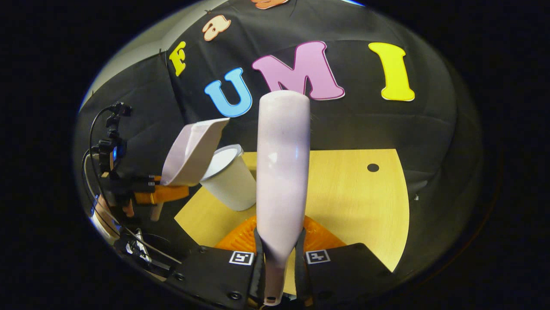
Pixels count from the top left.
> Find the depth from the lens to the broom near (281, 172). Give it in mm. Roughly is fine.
about 89 mm
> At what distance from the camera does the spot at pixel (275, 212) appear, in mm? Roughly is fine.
about 90 mm
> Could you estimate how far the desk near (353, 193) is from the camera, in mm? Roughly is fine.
about 413 mm
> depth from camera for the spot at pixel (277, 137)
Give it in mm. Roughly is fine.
about 89 mm
